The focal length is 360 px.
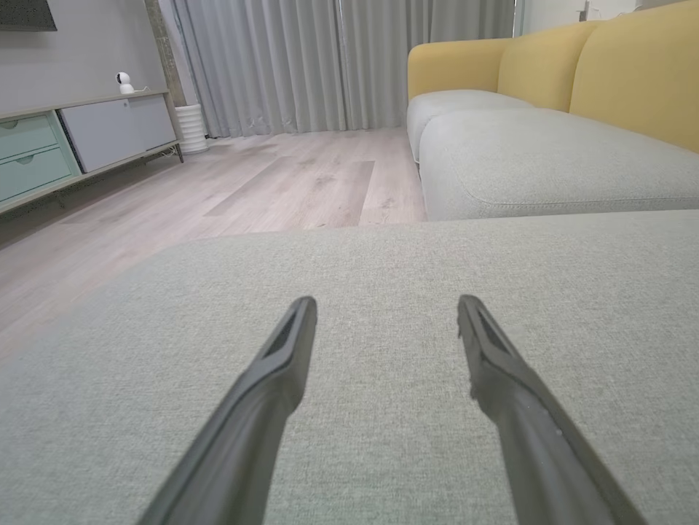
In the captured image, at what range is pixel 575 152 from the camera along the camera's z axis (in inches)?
25.81

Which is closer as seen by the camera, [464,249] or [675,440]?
[675,440]

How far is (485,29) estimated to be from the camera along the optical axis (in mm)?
3045

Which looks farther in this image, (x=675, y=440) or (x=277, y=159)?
(x=277, y=159)

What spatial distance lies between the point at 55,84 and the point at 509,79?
104.61 inches

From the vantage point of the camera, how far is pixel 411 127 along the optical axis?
211.2 cm

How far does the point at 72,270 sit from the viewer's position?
4.293 feet

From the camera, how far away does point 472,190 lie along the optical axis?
0.632 metres

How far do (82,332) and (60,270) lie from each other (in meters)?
1.292

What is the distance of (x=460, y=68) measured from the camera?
2.459 m

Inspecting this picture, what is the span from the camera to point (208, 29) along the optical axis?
335.1 cm

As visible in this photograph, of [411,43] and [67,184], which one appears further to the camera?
[411,43]

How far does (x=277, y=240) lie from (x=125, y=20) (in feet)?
10.391

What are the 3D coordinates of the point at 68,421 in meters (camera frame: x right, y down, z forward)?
(-0.166, 0.094, 0.215)

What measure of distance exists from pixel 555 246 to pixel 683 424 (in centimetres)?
18.6

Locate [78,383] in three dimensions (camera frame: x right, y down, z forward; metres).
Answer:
(-0.180, 0.080, 0.245)

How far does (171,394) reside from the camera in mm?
219

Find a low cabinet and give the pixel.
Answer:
(14, 146)
